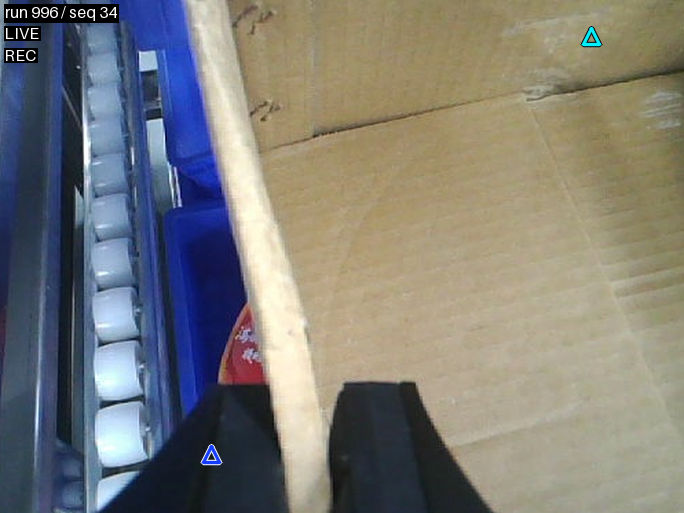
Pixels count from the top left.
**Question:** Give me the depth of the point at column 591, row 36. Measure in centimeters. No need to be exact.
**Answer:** 32

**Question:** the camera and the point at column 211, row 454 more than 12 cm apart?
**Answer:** no

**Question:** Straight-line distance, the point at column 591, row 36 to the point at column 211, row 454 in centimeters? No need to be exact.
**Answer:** 29

